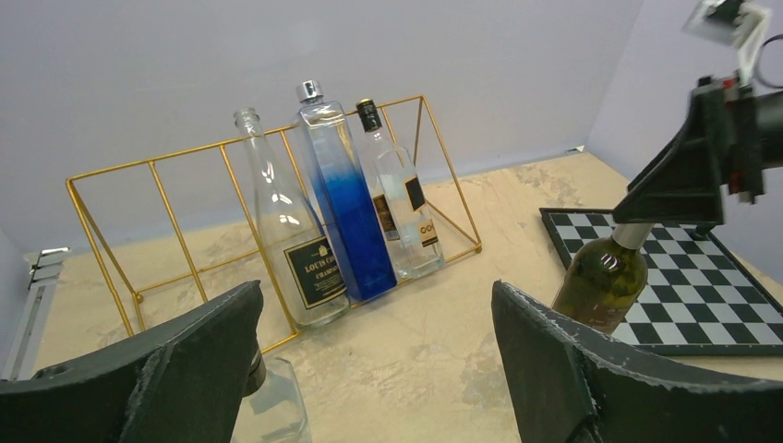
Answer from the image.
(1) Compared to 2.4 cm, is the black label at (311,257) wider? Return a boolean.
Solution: true
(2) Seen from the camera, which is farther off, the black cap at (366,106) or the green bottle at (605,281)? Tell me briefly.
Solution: The black cap sits farther back.
